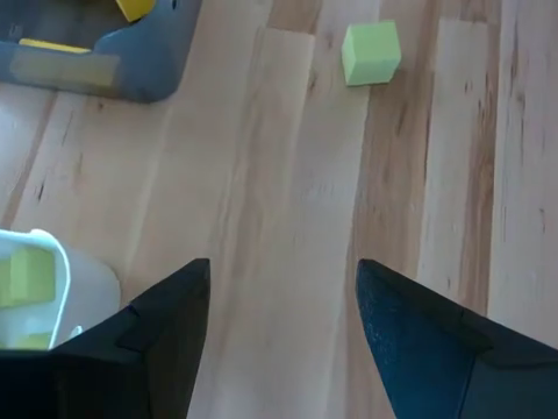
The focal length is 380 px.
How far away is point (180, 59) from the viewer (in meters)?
0.258

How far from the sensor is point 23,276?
205mm

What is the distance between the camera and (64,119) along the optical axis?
26.2 centimetres

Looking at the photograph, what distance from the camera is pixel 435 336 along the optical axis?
0.072 metres

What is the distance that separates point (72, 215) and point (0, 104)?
10.7 cm

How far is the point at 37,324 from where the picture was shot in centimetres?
22.2

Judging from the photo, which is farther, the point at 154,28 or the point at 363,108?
the point at 363,108

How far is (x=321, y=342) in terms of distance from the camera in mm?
229

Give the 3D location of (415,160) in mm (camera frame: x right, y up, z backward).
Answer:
(92, 33, -261)

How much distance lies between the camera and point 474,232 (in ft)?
0.817

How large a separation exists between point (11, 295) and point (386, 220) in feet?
0.780

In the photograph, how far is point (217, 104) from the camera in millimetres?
268

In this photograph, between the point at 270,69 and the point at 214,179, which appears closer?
the point at 214,179

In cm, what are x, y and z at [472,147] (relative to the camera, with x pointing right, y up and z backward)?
(13.1, 4.2, -26.4)

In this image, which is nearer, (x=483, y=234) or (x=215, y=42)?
(x=483, y=234)

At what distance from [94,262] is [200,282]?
156 millimetres

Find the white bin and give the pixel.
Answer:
(55, 262)

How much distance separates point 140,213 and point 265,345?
118mm
